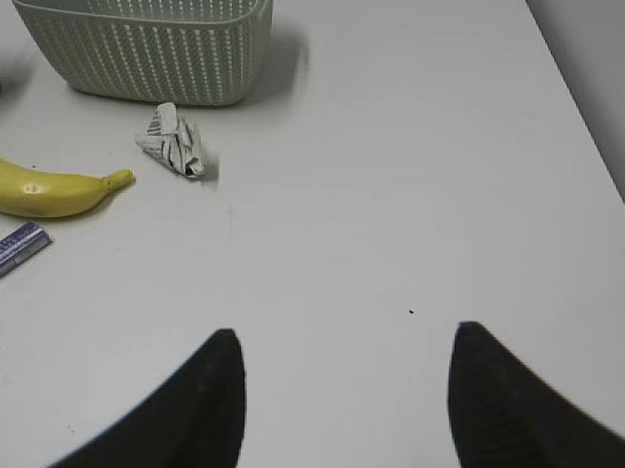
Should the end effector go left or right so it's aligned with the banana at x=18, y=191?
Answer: That's left.
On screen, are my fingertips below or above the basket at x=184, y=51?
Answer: The fingertips appear below the basket at x=184, y=51 in the shot.
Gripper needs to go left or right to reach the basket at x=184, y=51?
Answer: Looks like left.
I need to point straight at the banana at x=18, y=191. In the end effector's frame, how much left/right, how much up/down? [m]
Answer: It's 0.229 m left and 0.052 m down in the gripper's frame.
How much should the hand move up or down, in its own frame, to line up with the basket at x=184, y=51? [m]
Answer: It's 0.033 m up in the gripper's frame.
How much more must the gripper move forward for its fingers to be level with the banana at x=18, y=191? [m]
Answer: About 0.288 m, forward only.
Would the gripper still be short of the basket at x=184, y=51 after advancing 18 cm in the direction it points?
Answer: Yes
